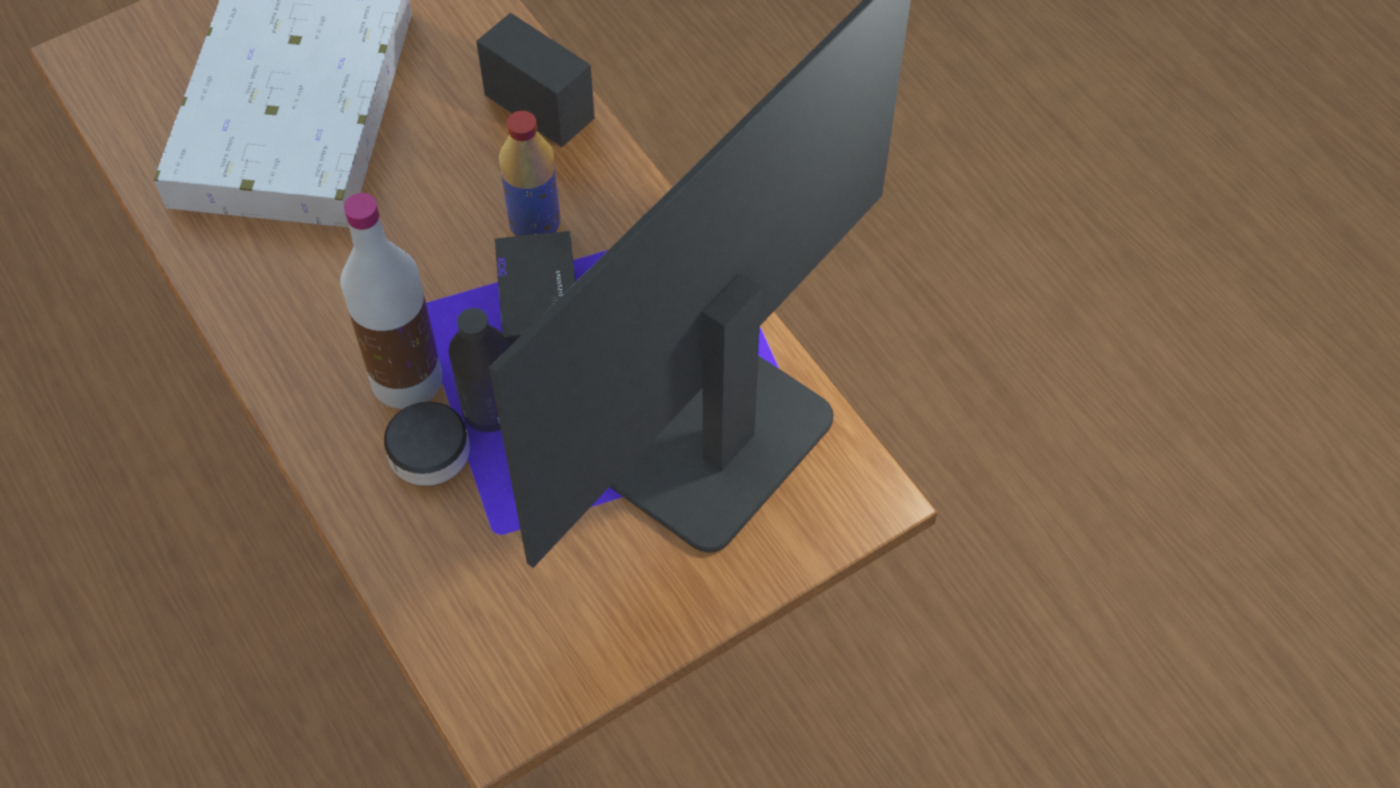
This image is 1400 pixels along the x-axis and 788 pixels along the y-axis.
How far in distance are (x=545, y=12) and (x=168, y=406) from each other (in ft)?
3.185

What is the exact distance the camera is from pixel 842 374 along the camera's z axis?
2.702 m

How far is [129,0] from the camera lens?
310.7cm

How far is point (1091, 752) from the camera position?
2.388m

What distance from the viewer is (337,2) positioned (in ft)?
6.821

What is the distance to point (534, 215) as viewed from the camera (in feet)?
6.249

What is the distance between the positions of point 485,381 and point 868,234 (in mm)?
1219

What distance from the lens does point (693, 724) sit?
2409 millimetres

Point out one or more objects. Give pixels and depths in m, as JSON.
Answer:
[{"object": "bottle", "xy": [388, 311], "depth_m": 1.696}]

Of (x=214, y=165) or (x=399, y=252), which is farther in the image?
(x=214, y=165)

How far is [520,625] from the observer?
1.722 m

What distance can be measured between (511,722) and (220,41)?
0.900m

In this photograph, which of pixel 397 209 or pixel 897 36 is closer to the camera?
pixel 897 36

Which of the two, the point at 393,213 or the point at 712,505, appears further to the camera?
the point at 393,213

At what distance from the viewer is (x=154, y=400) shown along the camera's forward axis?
105.42 inches

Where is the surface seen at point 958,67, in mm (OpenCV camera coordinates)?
(446, -563, 3026)

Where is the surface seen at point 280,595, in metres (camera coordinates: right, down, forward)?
(-0.600, 0.288, 2.509)

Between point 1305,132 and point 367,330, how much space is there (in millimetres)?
1858
